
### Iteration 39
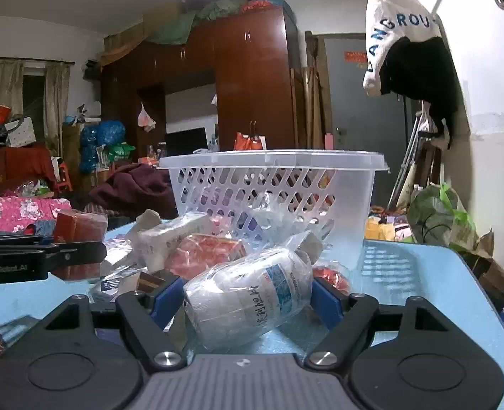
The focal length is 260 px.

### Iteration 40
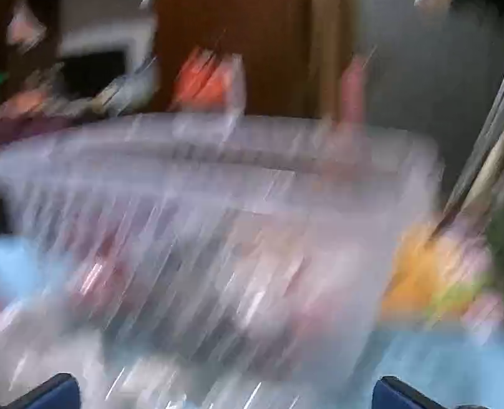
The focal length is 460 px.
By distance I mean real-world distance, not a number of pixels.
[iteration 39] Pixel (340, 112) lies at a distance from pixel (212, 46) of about 1.50 metres.

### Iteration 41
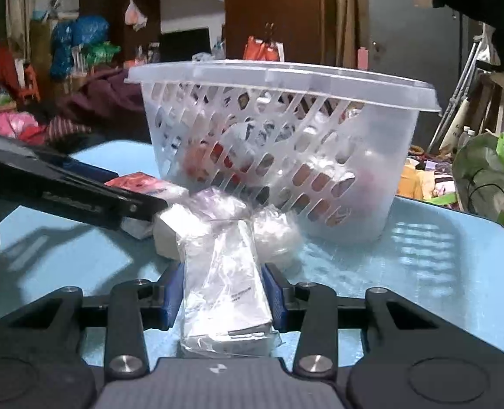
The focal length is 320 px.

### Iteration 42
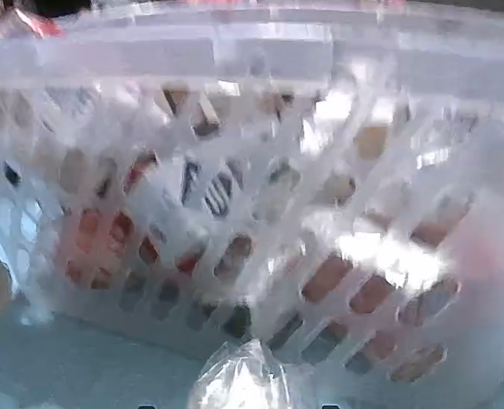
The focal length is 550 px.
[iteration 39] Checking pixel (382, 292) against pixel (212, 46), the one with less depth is pixel (382, 292).
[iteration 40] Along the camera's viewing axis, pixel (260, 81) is 2.37 metres out.
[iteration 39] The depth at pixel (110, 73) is 3.03 metres.
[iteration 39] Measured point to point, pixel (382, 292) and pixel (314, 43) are 3.05 metres apart.
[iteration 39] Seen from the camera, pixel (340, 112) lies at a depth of 2.45 metres.
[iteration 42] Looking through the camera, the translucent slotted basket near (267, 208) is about 0.17 metres away.
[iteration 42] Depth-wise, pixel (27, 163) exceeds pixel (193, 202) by 0.03 metres.
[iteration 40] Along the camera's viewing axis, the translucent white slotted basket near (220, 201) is 0.21 metres out.
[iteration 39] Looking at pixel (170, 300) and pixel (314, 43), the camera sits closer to pixel (170, 300).
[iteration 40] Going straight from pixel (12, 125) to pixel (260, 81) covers 1.53 metres.
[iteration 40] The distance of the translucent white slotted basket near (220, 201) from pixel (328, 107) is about 2.52 metres.
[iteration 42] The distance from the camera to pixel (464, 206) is 0.14 metres.
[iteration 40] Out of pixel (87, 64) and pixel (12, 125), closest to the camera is pixel (12, 125).
